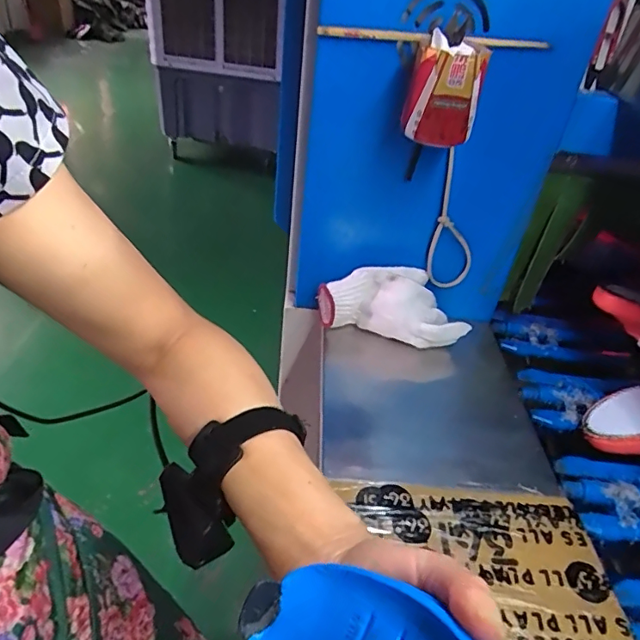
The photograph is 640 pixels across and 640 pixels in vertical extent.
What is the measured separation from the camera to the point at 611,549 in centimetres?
49.6

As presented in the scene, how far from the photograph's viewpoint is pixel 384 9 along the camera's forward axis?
849 mm

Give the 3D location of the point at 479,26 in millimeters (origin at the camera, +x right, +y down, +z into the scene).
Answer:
(159, -293, 502)

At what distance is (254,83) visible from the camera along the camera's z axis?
2.610 meters

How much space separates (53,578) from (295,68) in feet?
1.843

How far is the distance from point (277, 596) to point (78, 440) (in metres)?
0.411

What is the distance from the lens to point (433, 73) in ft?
1.520

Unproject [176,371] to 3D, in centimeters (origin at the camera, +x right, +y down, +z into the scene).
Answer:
(-10.4, 3.7, 36.5)

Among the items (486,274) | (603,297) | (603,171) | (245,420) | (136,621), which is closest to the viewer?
(245,420)

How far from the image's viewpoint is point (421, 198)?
2.038 ft

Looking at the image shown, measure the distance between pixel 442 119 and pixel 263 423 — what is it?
0.340 metres

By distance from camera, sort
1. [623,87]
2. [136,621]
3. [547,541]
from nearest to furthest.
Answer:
[136,621] → [547,541] → [623,87]

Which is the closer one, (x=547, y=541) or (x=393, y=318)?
(x=547, y=541)

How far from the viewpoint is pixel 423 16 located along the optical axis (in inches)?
20.41

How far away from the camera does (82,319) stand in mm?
326

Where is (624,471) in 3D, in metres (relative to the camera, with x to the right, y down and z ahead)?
(0.339, 0.169, 0.561)

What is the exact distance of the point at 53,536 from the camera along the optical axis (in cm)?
37.3

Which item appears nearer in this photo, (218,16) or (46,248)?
(46,248)

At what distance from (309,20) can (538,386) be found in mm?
510

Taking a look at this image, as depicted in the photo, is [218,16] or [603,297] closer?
[603,297]

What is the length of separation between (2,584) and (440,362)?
1.661 ft

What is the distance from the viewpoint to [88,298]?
30.5 centimetres

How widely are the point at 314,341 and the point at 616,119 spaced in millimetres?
449
